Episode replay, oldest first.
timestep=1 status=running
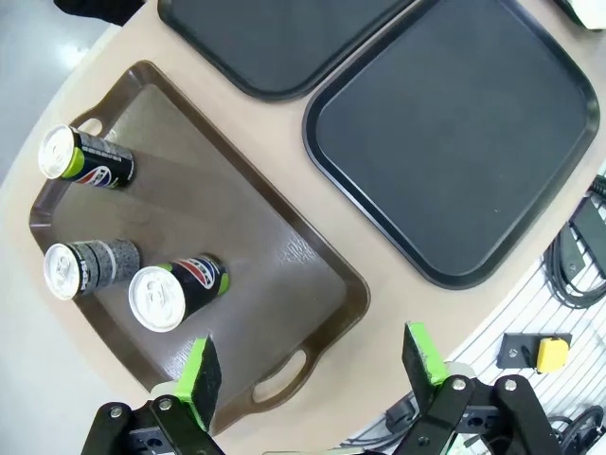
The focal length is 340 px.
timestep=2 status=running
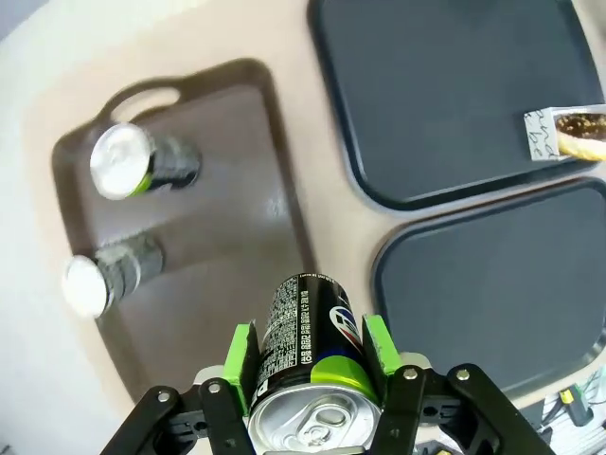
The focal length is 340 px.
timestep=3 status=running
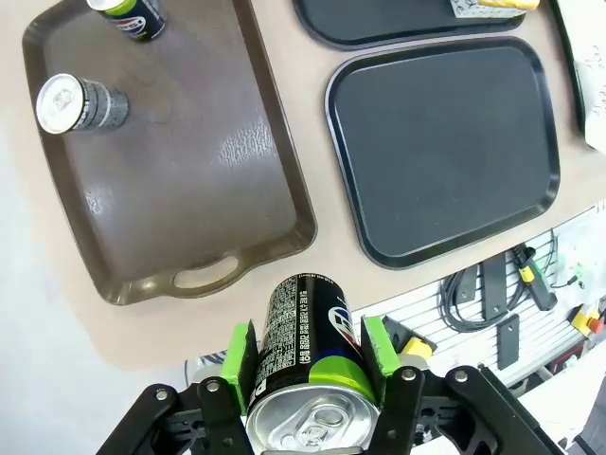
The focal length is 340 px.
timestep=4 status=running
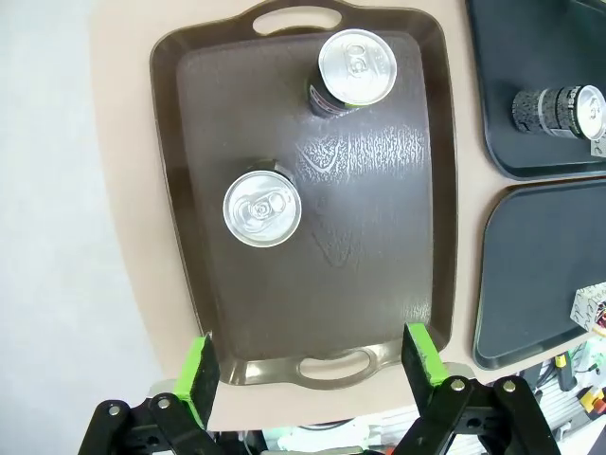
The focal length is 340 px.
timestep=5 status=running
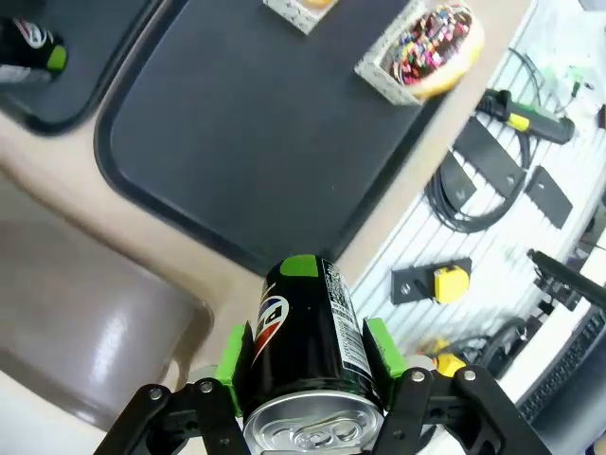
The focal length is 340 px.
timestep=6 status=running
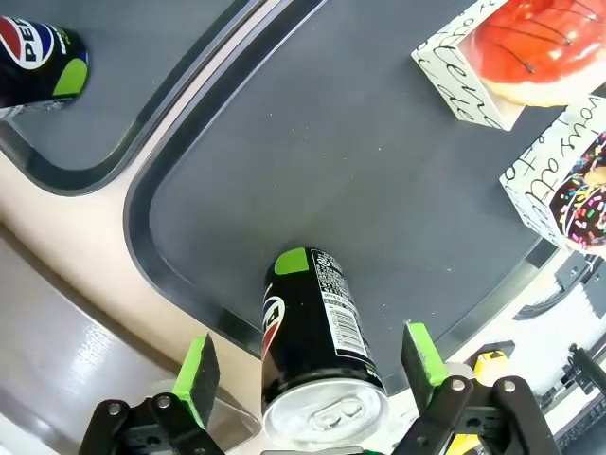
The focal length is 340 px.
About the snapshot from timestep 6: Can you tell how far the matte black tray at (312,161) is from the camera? The depth is 19.6 cm.
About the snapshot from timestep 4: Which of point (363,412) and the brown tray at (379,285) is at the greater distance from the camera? Farther: point (363,412)
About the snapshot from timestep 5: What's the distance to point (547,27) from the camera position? It's about 42.2 cm away.
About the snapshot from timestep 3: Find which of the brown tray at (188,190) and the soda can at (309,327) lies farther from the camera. The more distant is the brown tray.
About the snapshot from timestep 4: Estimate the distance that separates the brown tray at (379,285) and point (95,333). 36.2 cm or so.
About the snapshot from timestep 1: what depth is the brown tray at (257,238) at Maybe 35.7 cm.
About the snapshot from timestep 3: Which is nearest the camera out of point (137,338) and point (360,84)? Point (360,84) is nearer the lens.
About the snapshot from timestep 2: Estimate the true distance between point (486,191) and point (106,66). It comes to 44.8 cm.
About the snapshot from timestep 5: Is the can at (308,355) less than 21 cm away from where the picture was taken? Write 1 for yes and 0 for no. 1
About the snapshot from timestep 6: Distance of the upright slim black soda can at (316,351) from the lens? About 13.0 cm.
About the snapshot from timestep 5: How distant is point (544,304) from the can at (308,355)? Just about 78.6 cm.
